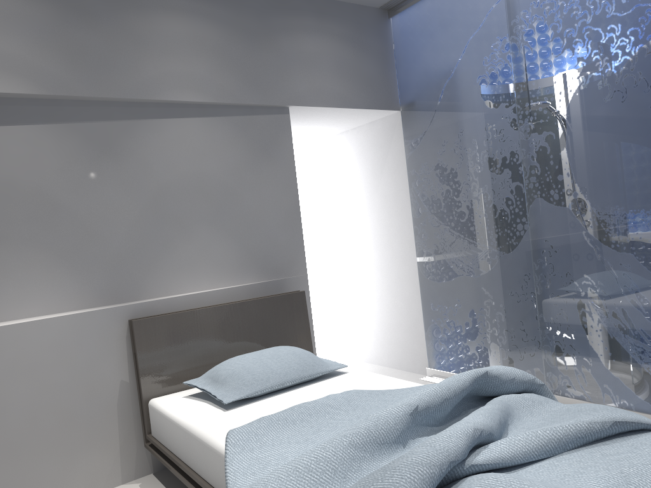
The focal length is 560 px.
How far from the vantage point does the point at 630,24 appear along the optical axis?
2.71 metres

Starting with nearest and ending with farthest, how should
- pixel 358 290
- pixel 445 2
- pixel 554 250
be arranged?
pixel 554 250 < pixel 445 2 < pixel 358 290

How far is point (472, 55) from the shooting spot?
11.7 feet

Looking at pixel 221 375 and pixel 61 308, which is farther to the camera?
pixel 61 308

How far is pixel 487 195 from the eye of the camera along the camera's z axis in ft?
11.7

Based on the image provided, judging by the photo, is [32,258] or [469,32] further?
[469,32]

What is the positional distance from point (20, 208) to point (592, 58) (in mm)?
2987

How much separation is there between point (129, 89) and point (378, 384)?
203 centimetres

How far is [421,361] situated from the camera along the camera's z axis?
4.30 meters

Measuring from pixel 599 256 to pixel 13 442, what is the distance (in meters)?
3.01

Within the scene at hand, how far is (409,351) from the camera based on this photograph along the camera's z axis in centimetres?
440

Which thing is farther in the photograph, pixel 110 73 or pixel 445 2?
pixel 445 2

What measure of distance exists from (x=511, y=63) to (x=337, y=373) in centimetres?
204

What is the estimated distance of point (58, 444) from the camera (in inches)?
106

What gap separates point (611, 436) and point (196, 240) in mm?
2350

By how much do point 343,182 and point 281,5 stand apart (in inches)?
65.6

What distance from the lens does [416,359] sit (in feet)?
14.2

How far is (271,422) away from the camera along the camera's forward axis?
80.0 inches

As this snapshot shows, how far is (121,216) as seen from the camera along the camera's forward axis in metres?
3.07

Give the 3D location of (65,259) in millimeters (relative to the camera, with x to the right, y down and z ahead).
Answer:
(-1342, 80, 2905)

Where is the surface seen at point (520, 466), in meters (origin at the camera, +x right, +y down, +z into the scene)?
(0.54, 0.62, 1.56)

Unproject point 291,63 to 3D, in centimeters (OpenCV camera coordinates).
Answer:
(-22, -118, 366)

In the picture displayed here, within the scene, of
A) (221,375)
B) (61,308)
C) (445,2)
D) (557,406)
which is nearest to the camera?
(557,406)
